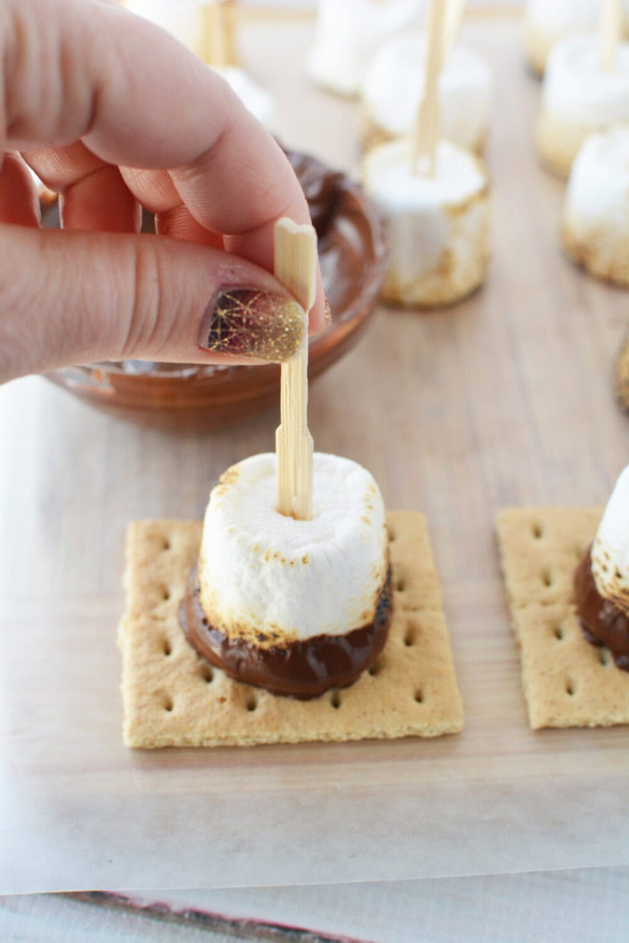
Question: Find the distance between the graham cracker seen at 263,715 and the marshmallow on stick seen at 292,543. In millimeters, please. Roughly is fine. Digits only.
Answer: 37

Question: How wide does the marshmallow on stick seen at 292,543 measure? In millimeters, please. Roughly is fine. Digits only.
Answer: 35

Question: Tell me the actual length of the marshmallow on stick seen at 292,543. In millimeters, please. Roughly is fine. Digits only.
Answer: 88

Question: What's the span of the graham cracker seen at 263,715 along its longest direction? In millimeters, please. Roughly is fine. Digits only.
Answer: 65

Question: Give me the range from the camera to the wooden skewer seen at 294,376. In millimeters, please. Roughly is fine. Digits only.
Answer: 246

